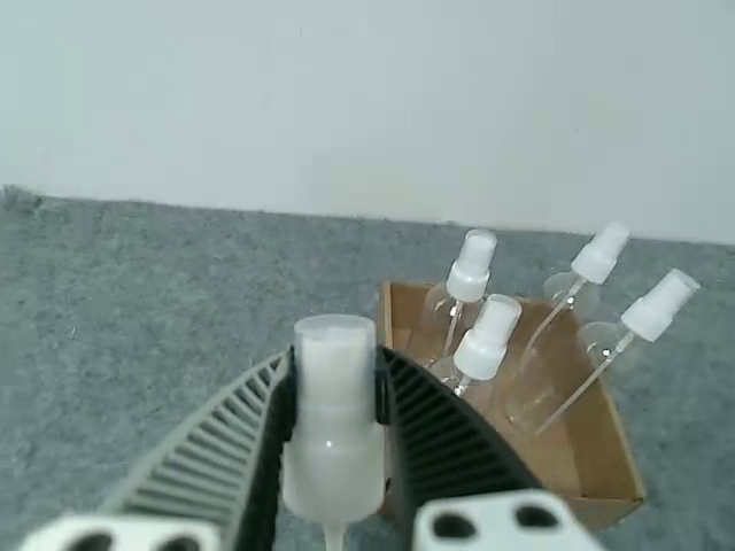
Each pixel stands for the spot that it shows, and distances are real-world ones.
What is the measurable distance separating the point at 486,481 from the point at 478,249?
22.3 centimetres

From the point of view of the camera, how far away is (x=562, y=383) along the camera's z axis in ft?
1.250

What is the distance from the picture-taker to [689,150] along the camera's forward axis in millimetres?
515

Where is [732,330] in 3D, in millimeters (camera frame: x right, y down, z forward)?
(335, 46, 476)

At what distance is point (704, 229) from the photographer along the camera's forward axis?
0.585 meters

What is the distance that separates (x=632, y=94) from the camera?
18.51 inches

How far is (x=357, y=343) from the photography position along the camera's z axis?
123mm

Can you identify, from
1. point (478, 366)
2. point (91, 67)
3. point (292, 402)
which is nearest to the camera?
point (292, 402)

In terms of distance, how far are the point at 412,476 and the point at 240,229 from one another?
39.7cm

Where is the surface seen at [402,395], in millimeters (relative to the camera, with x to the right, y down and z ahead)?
(8, 24, 109)

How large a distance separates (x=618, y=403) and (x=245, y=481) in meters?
0.388

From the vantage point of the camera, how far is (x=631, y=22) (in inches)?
16.67

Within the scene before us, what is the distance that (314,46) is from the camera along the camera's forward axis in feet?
1.391

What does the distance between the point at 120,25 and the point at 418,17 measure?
0.758ft

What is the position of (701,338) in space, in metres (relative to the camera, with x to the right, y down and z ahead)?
(0.299, 0.052, 0.464)

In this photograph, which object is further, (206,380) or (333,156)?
(333,156)

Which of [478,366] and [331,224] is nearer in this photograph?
[478,366]

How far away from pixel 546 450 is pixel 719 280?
0.300m

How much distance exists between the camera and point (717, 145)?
51.0 centimetres

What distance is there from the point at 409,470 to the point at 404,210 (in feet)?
1.519

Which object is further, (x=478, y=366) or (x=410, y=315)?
(x=410, y=315)

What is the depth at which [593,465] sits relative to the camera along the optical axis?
347 millimetres

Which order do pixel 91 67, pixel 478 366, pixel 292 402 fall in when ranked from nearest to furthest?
1. pixel 292 402
2. pixel 478 366
3. pixel 91 67
